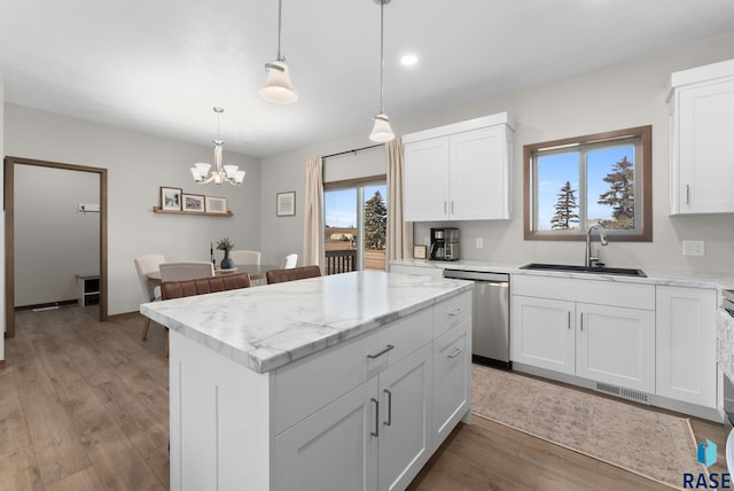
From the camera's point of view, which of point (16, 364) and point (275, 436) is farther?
point (16, 364)

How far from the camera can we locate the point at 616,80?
286 centimetres

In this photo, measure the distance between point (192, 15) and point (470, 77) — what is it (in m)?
2.29

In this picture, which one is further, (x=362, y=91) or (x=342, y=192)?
(x=342, y=192)

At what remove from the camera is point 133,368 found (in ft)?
9.65

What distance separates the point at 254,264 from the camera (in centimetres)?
506

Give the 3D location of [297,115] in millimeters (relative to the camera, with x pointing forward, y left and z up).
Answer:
(4086, 839, 1575)

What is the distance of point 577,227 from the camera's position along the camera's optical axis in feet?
10.3

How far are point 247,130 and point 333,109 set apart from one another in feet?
4.77

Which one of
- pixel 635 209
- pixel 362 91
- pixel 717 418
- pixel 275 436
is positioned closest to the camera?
pixel 275 436

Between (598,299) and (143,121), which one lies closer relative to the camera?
(598,299)

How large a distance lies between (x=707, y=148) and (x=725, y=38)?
939mm

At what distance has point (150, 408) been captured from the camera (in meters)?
2.29

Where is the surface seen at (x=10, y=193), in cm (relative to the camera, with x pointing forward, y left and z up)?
(384, 405, 59)

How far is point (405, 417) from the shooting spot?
142cm

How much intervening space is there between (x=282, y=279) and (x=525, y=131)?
2703mm

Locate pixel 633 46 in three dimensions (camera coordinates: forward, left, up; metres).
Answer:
(2.60, -2.05, 1.53)

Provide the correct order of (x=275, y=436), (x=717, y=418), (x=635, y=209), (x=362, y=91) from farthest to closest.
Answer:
(x=362, y=91) > (x=635, y=209) > (x=717, y=418) > (x=275, y=436)

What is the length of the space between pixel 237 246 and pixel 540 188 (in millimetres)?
4798

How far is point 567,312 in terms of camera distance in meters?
2.59

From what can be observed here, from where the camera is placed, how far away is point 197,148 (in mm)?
5395

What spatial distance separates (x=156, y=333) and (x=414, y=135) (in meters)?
3.78

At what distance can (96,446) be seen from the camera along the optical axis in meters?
1.89
